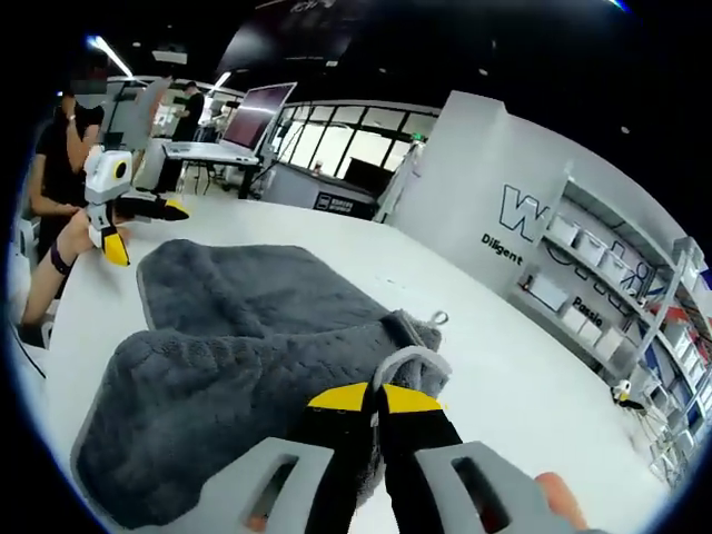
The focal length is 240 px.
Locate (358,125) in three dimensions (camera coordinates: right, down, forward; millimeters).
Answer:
(-235, -3112, 4048)

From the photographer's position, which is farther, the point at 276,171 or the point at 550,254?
the point at 276,171

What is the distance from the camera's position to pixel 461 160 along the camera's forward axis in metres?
2.372

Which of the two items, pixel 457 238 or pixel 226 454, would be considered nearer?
pixel 226 454

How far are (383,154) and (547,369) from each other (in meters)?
4.157

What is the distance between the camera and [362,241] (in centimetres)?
70.5

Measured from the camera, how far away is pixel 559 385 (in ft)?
1.262

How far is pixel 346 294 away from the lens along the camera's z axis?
1.215 ft

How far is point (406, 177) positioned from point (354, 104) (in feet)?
10.146

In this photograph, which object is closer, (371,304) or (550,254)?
(371,304)

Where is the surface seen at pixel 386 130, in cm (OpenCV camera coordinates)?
(29.6, -270.1, 369.2)

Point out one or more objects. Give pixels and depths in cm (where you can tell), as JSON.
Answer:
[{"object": "towel", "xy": [245, 334]}, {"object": "laptop", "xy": [250, 122], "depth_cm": 52.9}]

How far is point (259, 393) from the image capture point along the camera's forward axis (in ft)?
0.476

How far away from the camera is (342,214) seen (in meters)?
2.572

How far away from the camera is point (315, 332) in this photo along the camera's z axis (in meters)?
0.263

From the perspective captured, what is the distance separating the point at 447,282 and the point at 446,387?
498 millimetres

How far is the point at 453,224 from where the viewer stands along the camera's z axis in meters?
2.576

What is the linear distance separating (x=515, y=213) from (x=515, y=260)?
1.743ft
